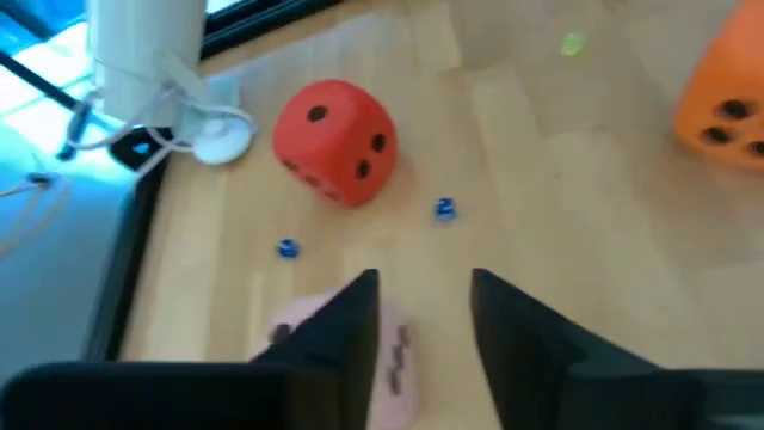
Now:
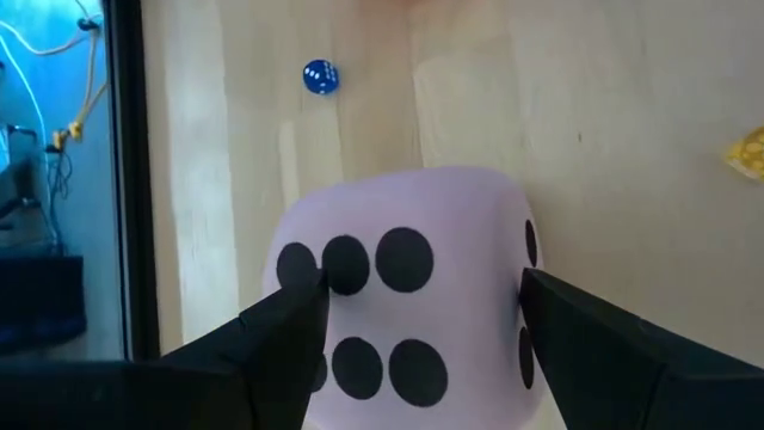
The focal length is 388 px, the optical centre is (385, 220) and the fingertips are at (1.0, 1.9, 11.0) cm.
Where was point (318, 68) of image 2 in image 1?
[287, 244]
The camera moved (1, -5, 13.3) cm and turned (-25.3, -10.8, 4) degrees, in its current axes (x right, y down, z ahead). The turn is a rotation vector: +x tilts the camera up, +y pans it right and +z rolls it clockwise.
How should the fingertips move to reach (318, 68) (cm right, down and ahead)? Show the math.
In image 1: (287, 244)
Lens distortion: small
Without the rotation = (287, 244) rotated by (25.3, 10.8, -4) degrees = (355, 71)
Shift in x = 355 − 318 = 37 px
Pixels from centre = 355 − 385 = -30 px
Depth = (focal length × move right − pixels from centre × move ahead) / shift = (388 × 1 − (-30) × 13.3) / 37 = (388 − (-399)) / 37 = 787 / 37 = 21.3 cm
Right of the camera = (x − centre x) × depth / focal length = (318 − 385) × 21.3 / 388 = -3.7 cm
Down from the camera = (y − centre y) × depth / focal length = (68 − 220) × 21.3 / 388 = -8.3 cm
From the fingertips = (right, down, depth) − fingertips = (-3.7, -8.3, 21.3) − (1.0, 1.9, 11.0) = (-4.7, -10.2, 10.3) cm
Between the fingers? no
